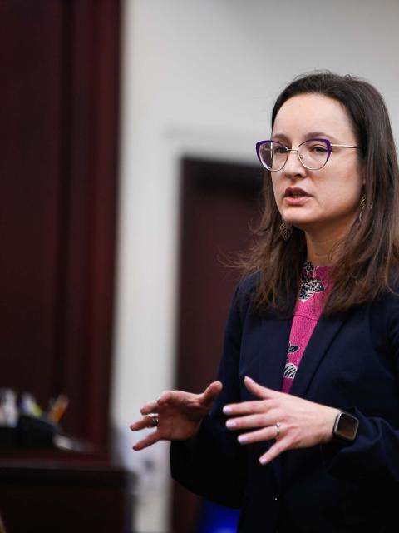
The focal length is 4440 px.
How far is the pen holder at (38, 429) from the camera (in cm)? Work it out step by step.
Endpoints: (15, 431), (57, 431)
Physical size ≈ 6.9 cm
Apparent size = 57 - 15 = 42 px
Depth = focal length * physical size / apparent size = 4440 * 6.9 / 42 = 729.4 cm
